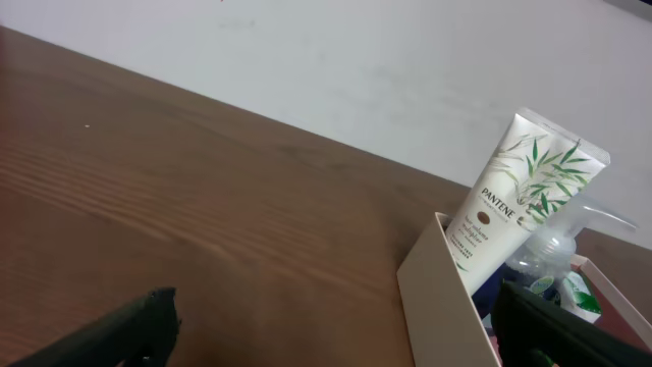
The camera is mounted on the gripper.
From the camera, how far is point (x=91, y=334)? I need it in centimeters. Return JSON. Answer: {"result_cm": 6.5}
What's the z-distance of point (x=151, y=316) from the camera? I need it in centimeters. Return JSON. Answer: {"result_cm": 8.2}
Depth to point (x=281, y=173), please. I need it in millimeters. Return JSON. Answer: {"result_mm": 463}
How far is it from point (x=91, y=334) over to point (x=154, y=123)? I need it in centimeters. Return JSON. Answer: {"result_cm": 45.3}
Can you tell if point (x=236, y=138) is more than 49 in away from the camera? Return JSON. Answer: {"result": false}
